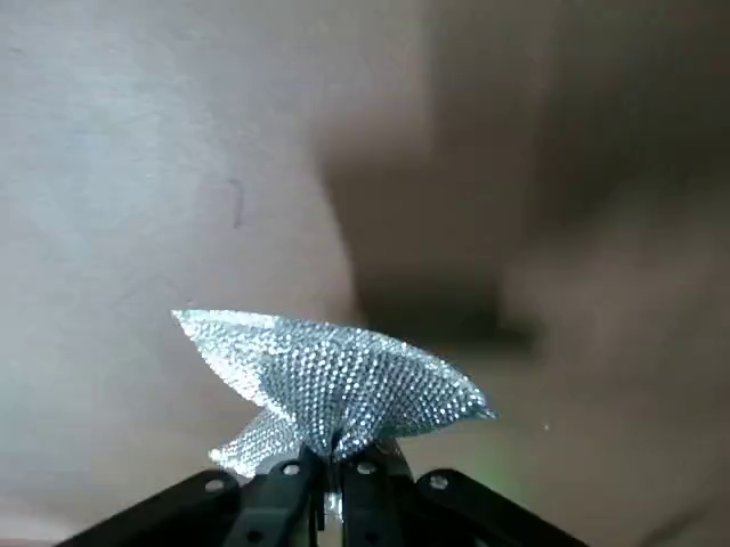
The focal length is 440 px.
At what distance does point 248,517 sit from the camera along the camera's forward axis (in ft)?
0.272

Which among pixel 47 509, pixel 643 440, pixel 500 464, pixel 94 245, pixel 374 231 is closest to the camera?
pixel 374 231

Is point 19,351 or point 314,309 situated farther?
point 19,351

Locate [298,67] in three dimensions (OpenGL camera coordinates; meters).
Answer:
(-0.018, 0.056, -0.118)

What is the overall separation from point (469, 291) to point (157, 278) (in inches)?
5.11

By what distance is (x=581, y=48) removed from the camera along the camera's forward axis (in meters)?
0.107

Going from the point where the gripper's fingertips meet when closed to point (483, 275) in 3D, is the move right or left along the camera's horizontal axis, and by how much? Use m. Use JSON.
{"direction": "right", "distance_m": 0.052}

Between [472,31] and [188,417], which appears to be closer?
[472,31]

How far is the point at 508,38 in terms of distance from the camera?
107mm

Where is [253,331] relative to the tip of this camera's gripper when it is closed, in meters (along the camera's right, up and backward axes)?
(-0.022, 0.040, 0.038)

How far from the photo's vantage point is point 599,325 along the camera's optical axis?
177 millimetres

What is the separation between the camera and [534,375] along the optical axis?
0.678 feet

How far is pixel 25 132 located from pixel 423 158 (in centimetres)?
12.8

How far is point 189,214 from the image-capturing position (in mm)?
160

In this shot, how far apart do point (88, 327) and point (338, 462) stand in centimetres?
16.8

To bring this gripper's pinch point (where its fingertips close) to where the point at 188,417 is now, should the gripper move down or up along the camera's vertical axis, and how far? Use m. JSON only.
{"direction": "down", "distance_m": 0.038}

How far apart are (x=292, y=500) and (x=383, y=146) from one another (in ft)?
0.318

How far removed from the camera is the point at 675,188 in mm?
131

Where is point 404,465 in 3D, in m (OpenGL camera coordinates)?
(0.010, -0.051, -0.118)

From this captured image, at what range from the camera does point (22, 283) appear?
7.88 inches

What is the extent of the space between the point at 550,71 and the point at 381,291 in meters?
0.096

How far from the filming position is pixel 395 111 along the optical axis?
12.3 cm

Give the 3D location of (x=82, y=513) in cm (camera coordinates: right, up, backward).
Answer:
(-32.2, -27.1, -49.8)

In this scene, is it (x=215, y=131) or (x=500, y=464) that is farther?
(x=500, y=464)

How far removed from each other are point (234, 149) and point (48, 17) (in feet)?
0.183

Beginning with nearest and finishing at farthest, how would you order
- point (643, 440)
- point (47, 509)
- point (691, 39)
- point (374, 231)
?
point (691, 39)
point (374, 231)
point (643, 440)
point (47, 509)

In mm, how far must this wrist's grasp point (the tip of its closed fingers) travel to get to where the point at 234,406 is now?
134
